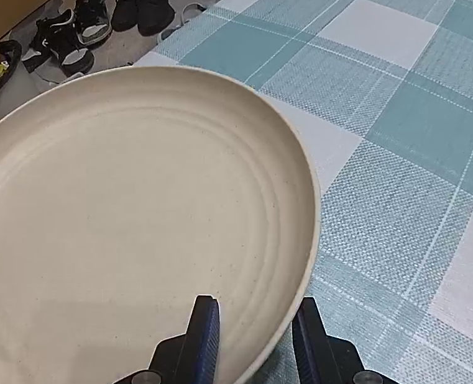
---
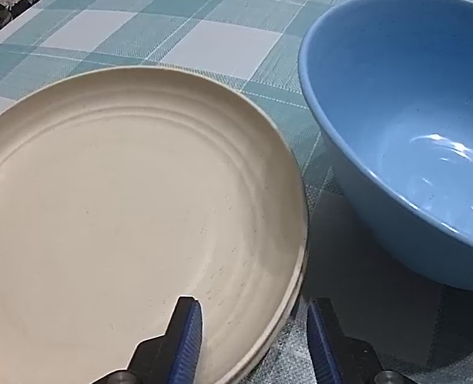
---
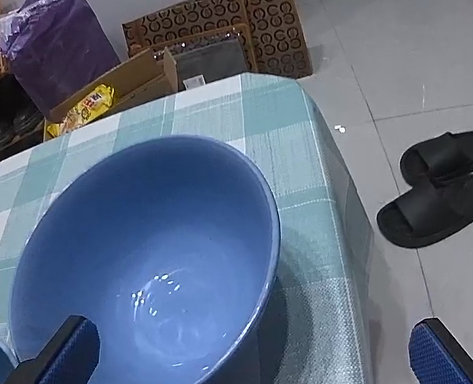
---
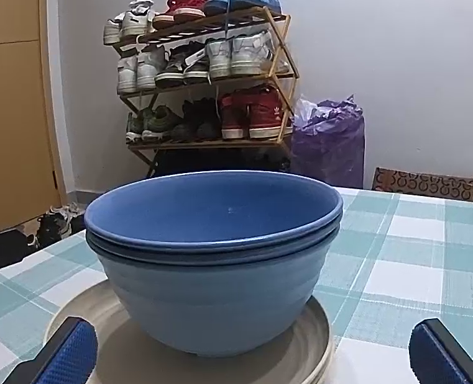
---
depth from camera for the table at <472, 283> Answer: about 12.7 inches
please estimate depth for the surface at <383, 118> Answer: about 48.5 inches
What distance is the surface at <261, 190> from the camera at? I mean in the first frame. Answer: about 6.3 inches
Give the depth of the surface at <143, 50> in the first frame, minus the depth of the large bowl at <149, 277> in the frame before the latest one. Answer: 30.8 inches
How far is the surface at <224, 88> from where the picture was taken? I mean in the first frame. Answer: about 7.2 inches
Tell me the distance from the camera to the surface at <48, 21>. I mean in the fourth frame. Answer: about 75.2 inches
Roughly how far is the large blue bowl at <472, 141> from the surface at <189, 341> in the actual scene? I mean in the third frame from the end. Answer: about 7.5 inches
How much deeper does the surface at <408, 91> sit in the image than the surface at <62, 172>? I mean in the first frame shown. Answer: about 1.5 inches
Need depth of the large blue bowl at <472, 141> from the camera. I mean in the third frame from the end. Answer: about 7.5 inches
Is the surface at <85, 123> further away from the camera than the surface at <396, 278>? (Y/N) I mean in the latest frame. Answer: Y
